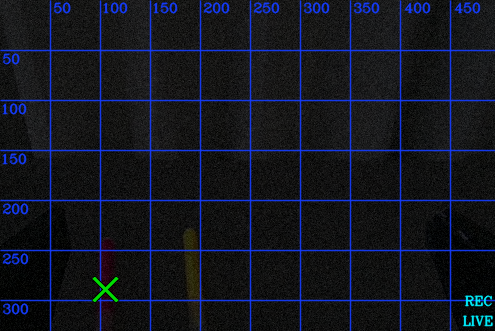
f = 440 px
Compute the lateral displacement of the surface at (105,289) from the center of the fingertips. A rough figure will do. 0.11 m to the left
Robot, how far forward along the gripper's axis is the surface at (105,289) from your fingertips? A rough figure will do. approx. 0.21 m
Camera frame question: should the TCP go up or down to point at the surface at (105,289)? down
